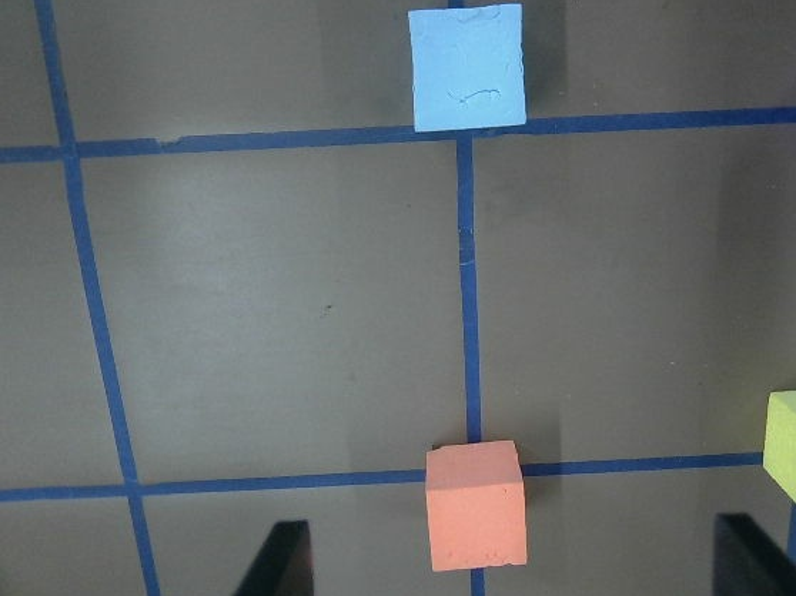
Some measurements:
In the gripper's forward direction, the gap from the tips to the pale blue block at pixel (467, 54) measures 0.202m.
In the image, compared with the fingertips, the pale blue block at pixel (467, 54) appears higher.
